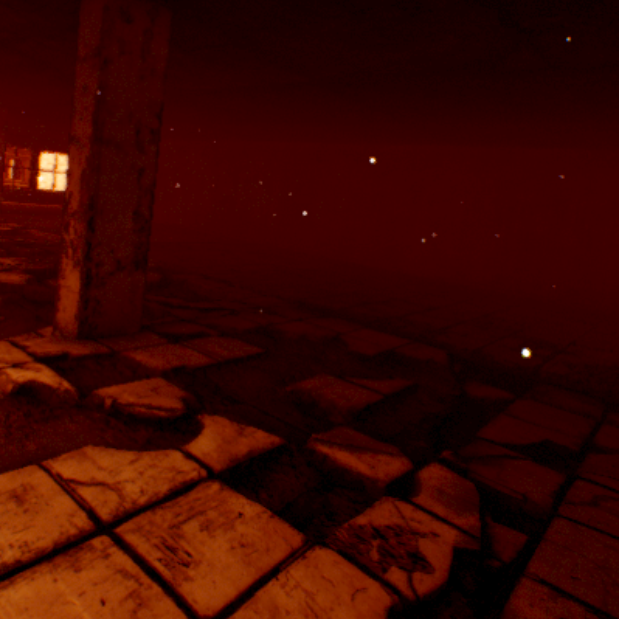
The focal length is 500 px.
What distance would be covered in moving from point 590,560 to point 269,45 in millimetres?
4499

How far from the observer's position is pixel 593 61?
13.0 ft

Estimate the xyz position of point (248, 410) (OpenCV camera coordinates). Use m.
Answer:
(-0.39, 0.61, 3.24)

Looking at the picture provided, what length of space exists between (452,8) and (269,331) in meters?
3.24

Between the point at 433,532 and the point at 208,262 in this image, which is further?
the point at 208,262

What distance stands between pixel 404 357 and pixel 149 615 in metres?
3.54

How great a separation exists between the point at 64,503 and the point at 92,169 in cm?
247

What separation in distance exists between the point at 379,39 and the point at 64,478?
3.93 m

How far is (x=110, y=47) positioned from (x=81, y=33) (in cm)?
38

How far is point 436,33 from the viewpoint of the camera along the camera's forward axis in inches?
149

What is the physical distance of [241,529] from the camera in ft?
6.63

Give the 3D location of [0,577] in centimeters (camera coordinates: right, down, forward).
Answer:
(-99, 84, 165)

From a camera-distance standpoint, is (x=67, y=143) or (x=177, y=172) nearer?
(x=177, y=172)

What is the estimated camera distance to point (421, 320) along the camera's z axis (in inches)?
241

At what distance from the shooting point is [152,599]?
167 centimetres

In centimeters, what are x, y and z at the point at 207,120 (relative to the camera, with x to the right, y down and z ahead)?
(-210, -387, 956)

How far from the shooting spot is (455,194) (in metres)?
9.75

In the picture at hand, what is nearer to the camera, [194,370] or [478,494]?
[478,494]

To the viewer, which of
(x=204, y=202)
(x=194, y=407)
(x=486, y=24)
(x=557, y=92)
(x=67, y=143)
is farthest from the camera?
(x=67, y=143)

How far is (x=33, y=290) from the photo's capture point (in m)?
5.65

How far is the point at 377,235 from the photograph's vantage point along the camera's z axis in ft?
35.6

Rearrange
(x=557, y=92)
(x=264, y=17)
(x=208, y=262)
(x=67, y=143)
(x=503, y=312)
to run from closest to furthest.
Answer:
1. (x=264, y=17)
2. (x=557, y=92)
3. (x=503, y=312)
4. (x=208, y=262)
5. (x=67, y=143)

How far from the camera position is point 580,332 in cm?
670
